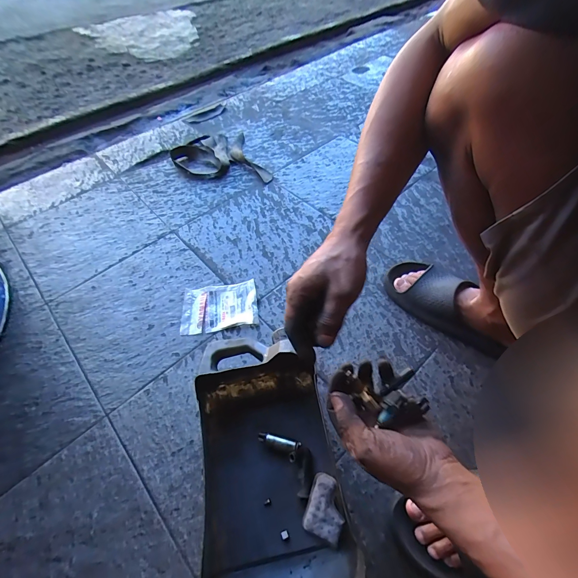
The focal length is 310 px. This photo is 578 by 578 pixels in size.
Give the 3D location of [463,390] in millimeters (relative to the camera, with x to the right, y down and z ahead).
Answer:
(285, 166, 505)

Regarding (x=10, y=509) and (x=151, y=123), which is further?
(x=151, y=123)

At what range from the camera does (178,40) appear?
1520mm

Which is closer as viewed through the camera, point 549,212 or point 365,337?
point 549,212

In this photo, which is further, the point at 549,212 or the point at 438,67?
the point at 438,67

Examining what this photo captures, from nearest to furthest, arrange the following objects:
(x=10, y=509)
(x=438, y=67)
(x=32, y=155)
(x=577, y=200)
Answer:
(x=577, y=200), (x=438, y=67), (x=10, y=509), (x=32, y=155)

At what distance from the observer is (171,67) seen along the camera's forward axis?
1347 millimetres

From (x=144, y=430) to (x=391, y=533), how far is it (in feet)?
1.260

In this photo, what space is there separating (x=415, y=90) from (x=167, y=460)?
0.577 meters

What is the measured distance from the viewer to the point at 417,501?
10.66 inches

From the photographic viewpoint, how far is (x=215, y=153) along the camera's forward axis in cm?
87.5

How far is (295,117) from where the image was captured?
100.7 cm

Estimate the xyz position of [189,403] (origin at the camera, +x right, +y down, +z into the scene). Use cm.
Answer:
(-16.4, 18.9, 50.8)

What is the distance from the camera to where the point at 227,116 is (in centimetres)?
102.1

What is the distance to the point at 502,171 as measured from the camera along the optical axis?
28.3 cm

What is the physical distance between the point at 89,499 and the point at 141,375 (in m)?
0.182

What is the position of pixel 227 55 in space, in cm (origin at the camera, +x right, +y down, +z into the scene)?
(-28.2, -107.4, 141.8)

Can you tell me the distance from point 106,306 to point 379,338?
538 mm

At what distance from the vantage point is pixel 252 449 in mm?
459

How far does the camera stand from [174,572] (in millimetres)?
390

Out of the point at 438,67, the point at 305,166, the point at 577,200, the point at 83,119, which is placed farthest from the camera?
the point at 83,119

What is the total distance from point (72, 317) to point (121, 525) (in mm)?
382

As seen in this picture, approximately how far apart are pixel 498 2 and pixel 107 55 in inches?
70.97
